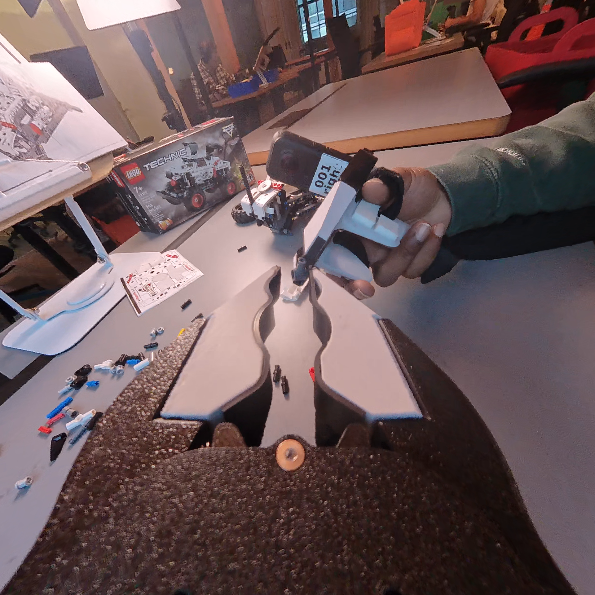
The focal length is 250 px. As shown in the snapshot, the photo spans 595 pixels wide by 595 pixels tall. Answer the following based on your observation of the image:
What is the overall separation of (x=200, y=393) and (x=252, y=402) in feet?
0.05

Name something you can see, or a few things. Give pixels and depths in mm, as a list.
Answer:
- folded instruction sheet [161,276]: 408 mm
- partly built white truck [267,203]: 354 mm
- Lego set box [183,183]: 524 mm
- white stand [61,309]: 400 mm
- grey table [482,338]: 216 mm

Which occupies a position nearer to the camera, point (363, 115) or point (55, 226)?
point (363, 115)

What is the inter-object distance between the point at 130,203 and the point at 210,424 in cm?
59.9

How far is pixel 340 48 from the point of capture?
7.928ft

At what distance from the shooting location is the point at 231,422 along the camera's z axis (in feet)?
0.21

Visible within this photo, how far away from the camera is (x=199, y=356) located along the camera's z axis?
3.15 inches

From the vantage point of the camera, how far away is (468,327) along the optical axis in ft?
0.74

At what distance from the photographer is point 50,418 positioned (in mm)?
260

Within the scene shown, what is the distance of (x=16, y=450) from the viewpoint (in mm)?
244

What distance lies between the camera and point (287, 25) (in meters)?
3.76

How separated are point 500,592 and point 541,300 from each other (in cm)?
27.5

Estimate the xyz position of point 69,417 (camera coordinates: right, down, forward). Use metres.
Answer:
(-0.234, 0.124, 0.257)

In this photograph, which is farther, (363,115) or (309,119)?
(309,119)

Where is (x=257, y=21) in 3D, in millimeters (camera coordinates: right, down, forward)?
(-561, -3893, 3518)

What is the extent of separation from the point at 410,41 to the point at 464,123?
2.68 m

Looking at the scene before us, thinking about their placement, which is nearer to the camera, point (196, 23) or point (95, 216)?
point (95, 216)

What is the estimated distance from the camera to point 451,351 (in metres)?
0.21
